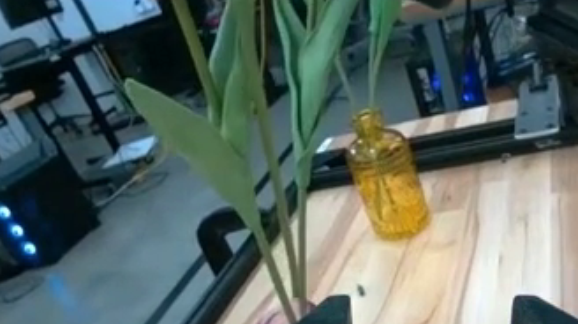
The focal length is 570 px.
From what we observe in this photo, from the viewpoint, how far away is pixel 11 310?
3.15 meters

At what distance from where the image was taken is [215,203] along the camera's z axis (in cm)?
345.8

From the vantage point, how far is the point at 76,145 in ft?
17.66

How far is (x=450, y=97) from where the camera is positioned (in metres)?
2.07

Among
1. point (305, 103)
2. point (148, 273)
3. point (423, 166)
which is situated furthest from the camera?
point (148, 273)

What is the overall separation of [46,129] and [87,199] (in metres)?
0.57

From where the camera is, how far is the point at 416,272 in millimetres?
508

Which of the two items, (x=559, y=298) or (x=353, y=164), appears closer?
(x=559, y=298)

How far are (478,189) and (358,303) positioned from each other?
20.3cm

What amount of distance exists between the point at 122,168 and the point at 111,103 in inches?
43.95

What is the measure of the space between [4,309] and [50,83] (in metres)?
1.88

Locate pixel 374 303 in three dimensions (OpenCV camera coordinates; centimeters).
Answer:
(7.5, 12.5, 49.1)

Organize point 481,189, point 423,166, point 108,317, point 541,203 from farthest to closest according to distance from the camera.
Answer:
point 108,317 > point 423,166 > point 481,189 > point 541,203

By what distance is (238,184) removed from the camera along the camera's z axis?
24.1 centimetres

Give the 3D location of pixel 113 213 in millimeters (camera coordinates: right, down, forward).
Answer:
(-1136, 355, 3973)

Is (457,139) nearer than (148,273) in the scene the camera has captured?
Yes

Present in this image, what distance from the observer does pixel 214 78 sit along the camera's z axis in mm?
239

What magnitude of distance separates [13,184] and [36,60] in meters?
1.34

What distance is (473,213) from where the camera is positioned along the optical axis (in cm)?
56.2

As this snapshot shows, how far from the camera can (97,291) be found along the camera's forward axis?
2.95 meters

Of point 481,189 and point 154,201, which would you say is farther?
point 154,201

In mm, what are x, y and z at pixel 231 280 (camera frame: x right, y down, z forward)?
(-58, 125, 606)

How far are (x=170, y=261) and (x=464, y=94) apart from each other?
5.484 ft
